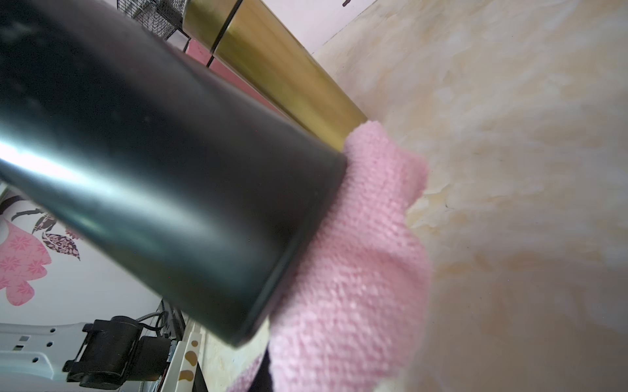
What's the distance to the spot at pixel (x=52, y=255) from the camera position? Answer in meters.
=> Measured from the camera, the spot at pixel (x=52, y=255) is 0.560 m away.
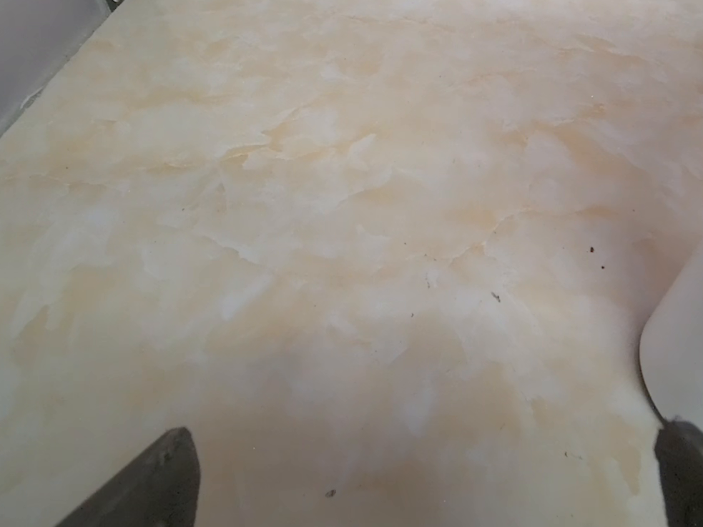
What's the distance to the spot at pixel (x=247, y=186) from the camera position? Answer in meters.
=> Measured from the camera, the spot at pixel (x=247, y=186) is 0.235 m away.
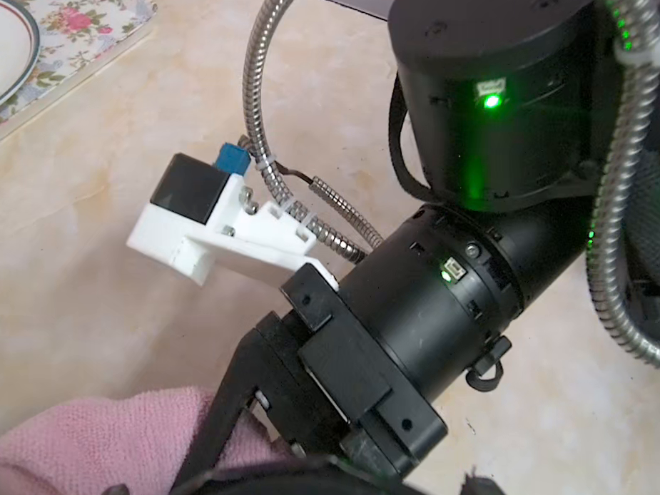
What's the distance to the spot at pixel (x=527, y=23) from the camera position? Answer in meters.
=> Measured from the camera, the spot at pixel (x=527, y=23) is 0.132 m away.
